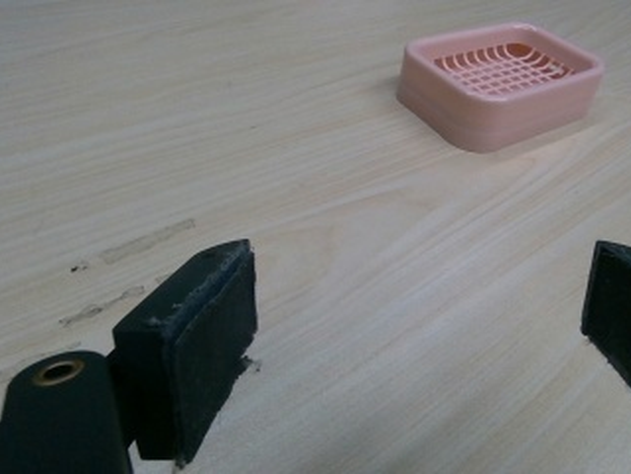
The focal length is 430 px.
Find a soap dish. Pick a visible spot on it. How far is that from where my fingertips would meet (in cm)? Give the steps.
Where the fingertips would meet: pixel (421, 261), depth: about 11.2 cm
Soap dish: pixel (499, 83), depth: about 27.8 cm
Forward = object depth - fingertip depth = 27.8 - 11.2 = 16.6 cm
Right of the fingertips: about 6.7 cm
Down from the fingertips: about -10.6 cm
Straight-line distance = sqrt(forward^2 + right^2 + down^2) = sqrt(16.6^2 + 6.7^2 + (-10.6)^2) = 20.8 cm
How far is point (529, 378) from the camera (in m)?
0.16
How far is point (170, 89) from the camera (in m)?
0.27
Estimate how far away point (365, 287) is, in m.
0.18
